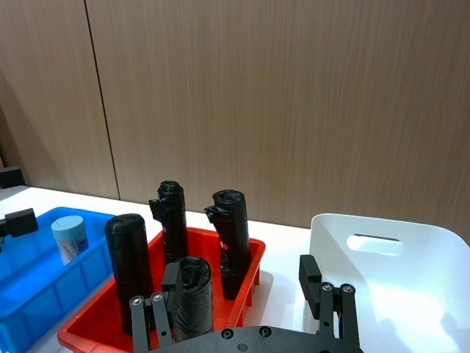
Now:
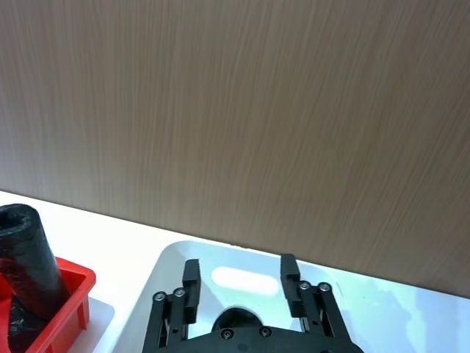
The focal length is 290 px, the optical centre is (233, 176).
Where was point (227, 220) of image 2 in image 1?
[341, 213]
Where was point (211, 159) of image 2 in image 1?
[326, 162]
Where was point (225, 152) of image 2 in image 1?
[338, 156]
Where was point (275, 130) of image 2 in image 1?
[378, 133]
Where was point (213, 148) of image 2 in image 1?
[327, 154]
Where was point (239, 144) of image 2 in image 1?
[349, 148]
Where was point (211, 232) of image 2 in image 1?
hidden
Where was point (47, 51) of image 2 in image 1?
[204, 101]
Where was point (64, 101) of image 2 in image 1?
[214, 133]
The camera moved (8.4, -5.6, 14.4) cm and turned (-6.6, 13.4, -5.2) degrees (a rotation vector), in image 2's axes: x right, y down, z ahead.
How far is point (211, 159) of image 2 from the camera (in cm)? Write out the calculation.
Match in image 1: (326, 162)
Lens distortion: small
With the camera's turn undone = (326, 162) rotated by (6.6, -13.4, 5.2) degrees = (258, 135)
Disparity in x = 258 - 211 = 47 px
Pixels from centre = 258 - 233 = 25 px
Depth = (focal length * move right - pixels from centre * move ahead) / disparity = (290 * 8.4 - 25 * 14.4) / 47 = (2436 - 360) / 47 = 2076 / 47 = 44.2 cm
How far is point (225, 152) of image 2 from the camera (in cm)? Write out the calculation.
Match in image 1: (338, 156)
Lens distortion: small
With the camera's turn undone = (338, 156) rotated by (6.6, -13.4, 5.2) degrees = (270, 130)
Disparity in x = 270 - 225 = 45 px
Pixels from centre = 270 - 233 = 37 px
Depth = (focal length * move right - pixels from centre * move ahead) / disparity = (290 * 8.4 - 37 * 14.4) / 45 = (2436 - 532.8) / 45 = 1903.2 / 45 = 42.3 cm
